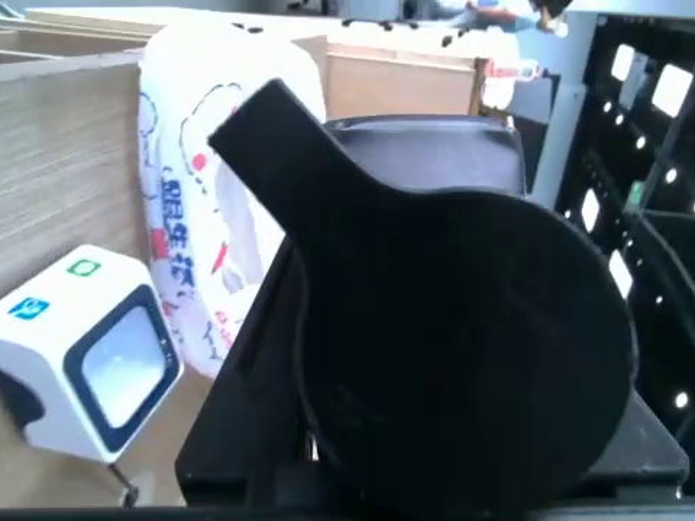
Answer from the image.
the spot at pixel (414, 104) farther than the spot at pixel (148, 133) by (mm):
424
Distance (the spot at pixel (32, 174), the spot at pixel (414, 104)) (mm):
625
nearer of the spot at pixel (158, 230) and the spot at pixel (424, 81):
spot at pixel (158, 230)
depth at the spot at pixel (174, 41) (mm):
358
deeper of the spot at pixel (165, 220) and the spot at pixel (32, 174):
spot at pixel (165, 220)
